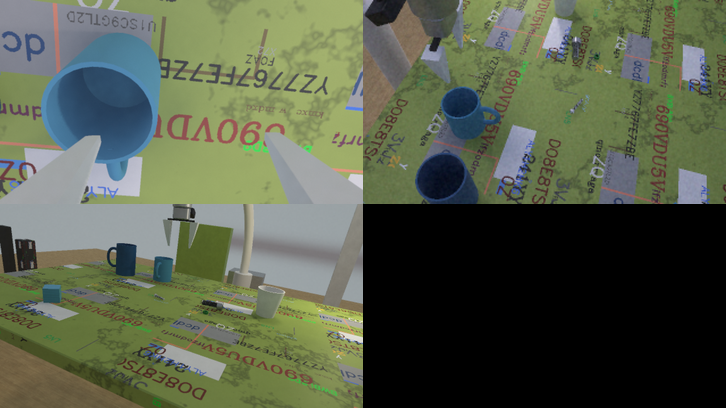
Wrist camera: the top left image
Q: Looking at this photo, what's the depth of the mug at pixel (106, 100)? Round it.
A: Roughly 10 in.
Q: Depth estimate for the point at (91, 189), please. Round it.
A: Roughly 12 in.
Q: At what distance from the camera does the point at (237, 163) appear? Round it.
A: Roughly 12 in.
Q: Given 20 in, is the point at (348, 104) nearer the camera than that? Yes or no?
A: Yes.
Q: Estimate the camera's range to the point at (340, 41). Round it.
A: Roughly 10 in.
